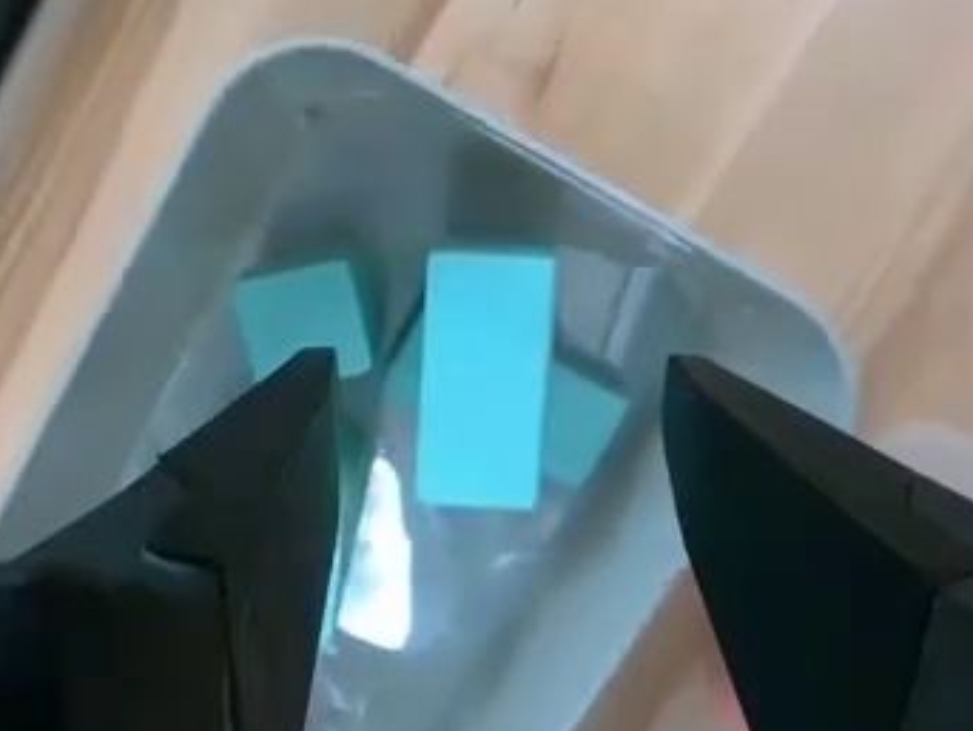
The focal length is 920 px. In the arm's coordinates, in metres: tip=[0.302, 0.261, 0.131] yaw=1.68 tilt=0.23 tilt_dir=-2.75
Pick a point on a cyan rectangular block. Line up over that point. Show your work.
Cyan rectangular block: at (487, 305)
Going straight down, the gripper lands at: (523, 268)
Error right in the image ≈ -0.008 m
Error up in the image ≈ -0.008 m
Image right, in the arm's axes = (cos(yaw), sin(yaw)) = (cos(1.68), sin(1.68)) = (-0.109, 0.994)
Image up, in the arm's axes = (-sin(yaw), cos(yaw)) = (-0.994, -0.109)
Move = error right × image right + error up × image up = -0.008 × (-0.109, 0.994) + (-0.008) × (-0.994, -0.109) = (0.009, -0.007) m
New position = tip + move = (0.302, 0.261) + (0.009, -0.007) = (0.311, 0.254) m
Distance to move = √(0.009² + (-0.007)²) = 0.011 m
Already lined up (within 0.02 m)? 0.011 < 0.02, so yes
